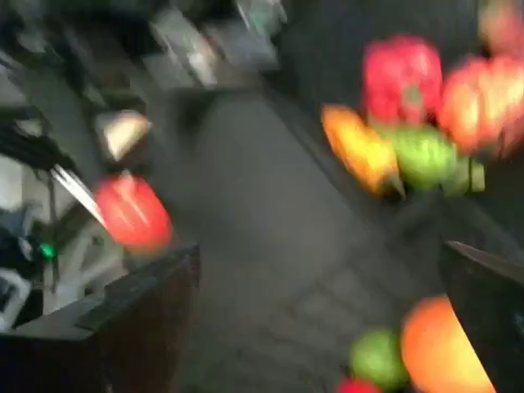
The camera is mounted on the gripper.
How far does the hand need to go straight ahead to be even with the red pepper at (402, 59), in centimetres? Leave out the unit.
Answer:
24.6
Operator question: is the red pepper at (402, 59) to the gripper's left in this view? True or false?
Answer:
false
Estimate the vertical offset, in the end effector's frame, from the end-effector axis to the red pepper at (402, 59). (in centimetres)
Answer:
6.0 up
